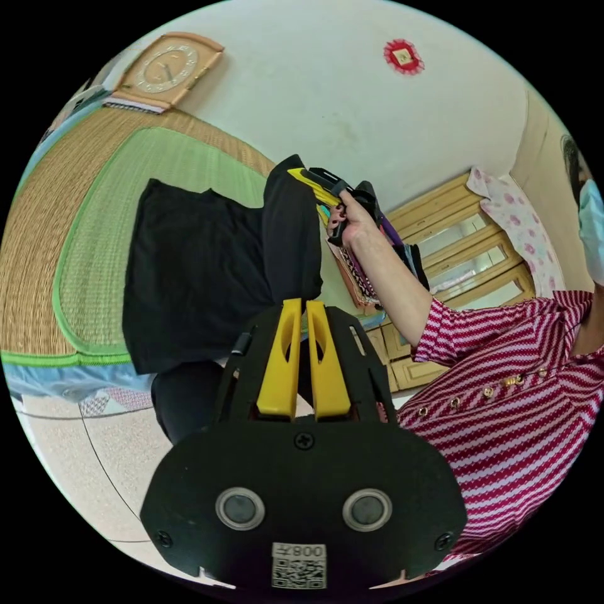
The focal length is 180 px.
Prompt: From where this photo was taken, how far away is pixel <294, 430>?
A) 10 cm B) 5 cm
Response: B)

